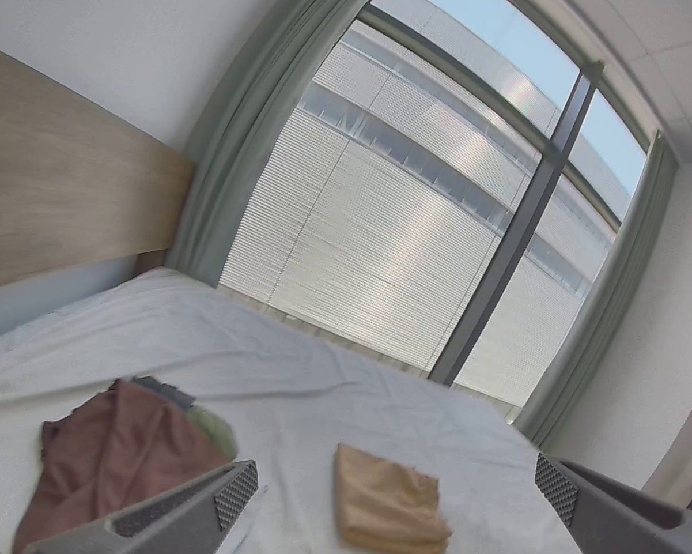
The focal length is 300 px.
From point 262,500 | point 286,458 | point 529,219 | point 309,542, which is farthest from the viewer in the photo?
point 529,219

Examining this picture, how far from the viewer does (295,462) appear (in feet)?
1.817

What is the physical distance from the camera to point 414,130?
1485mm

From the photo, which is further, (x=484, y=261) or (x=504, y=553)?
(x=484, y=261)

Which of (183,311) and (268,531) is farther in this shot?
(183,311)

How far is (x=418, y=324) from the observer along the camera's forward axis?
1.651m

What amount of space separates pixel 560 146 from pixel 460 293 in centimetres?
115.9

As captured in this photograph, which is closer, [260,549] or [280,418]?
[260,549]

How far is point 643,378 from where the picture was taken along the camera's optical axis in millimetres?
1313

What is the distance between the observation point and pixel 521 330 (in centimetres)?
165.8

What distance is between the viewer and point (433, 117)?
4.871 ft

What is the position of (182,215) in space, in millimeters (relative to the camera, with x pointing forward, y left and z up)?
(1254, 721, 280)

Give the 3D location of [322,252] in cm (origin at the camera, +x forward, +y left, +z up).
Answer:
(150.5, 11.8, 12.4)

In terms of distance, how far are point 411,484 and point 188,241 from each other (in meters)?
1.269

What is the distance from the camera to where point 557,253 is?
1631 mm

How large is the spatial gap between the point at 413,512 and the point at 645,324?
2.219 meters

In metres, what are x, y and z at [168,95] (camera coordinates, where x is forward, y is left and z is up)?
(0.871, 0.604, 0.614)

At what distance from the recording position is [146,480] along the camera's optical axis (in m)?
0.317

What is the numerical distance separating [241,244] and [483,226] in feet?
4.322

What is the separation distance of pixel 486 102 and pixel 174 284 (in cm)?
183.4

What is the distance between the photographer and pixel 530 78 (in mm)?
1511

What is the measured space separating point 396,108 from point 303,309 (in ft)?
3.754

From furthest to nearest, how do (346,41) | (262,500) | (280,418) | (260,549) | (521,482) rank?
(346,41), (521,482), (280,418), (262,500), (260,549)
